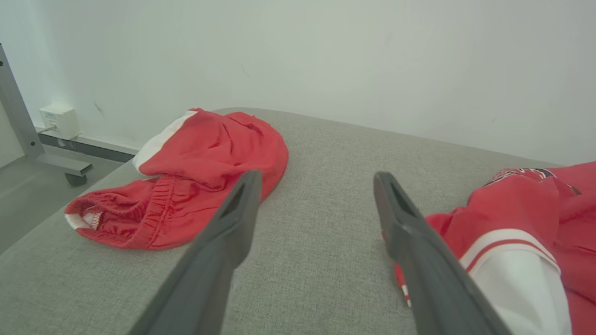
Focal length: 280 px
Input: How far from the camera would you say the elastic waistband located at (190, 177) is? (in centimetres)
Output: 26.1 cm
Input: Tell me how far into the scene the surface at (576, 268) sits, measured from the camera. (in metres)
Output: 0.205 m
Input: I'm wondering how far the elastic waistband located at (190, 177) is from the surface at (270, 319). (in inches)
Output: 5.6 in
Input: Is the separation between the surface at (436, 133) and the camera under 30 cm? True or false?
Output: false
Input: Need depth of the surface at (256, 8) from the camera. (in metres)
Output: 0.611 m
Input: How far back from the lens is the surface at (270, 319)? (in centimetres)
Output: 19.7 cm
